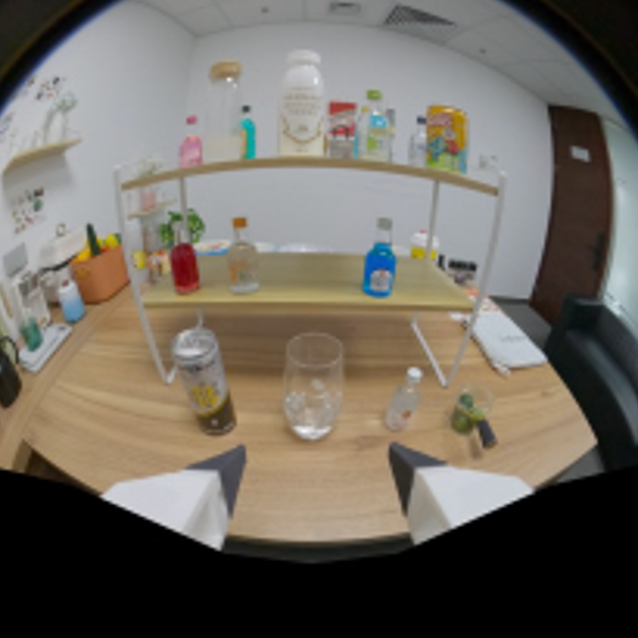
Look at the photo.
[INFO] point (347,126) distance from lens: 164.1 centimetres
[INFO] point (154,322) distance from lens: 56.5 centimetres
[INFO] point (337,107) distance from lens: 155.5 centimetres
[INFO] point (337,518) distance from lens: 24.1 centimetres
[INFO] point (278,322) distance from lens: 58.6 centimetres
[INFO] point (297,515) distance from lens: 24.3 centimetres
